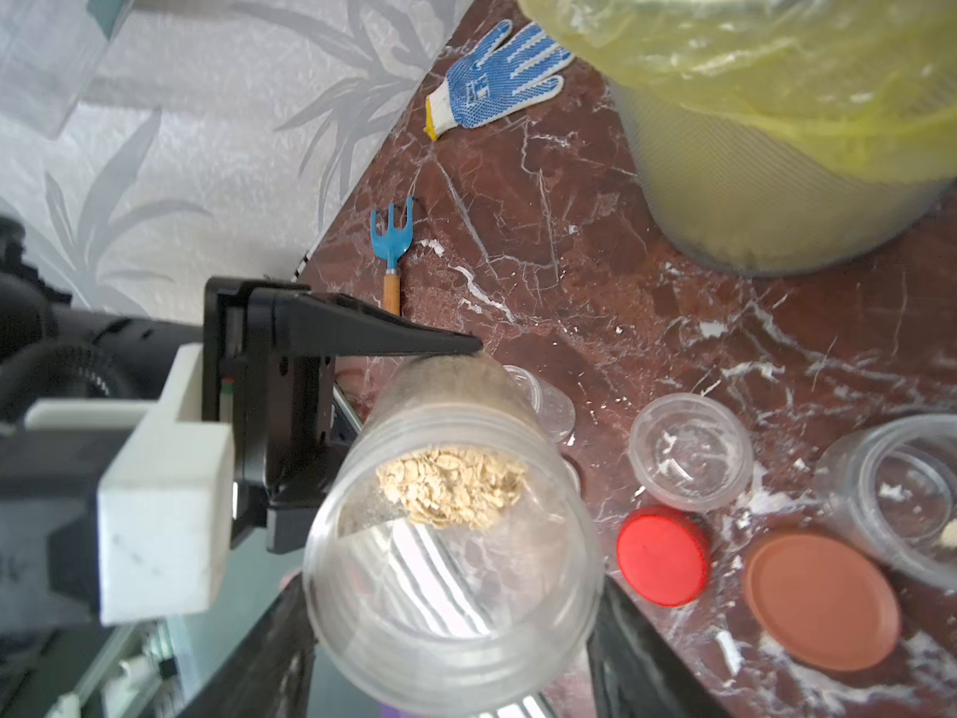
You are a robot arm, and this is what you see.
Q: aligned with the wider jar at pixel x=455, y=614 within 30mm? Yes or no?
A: yes
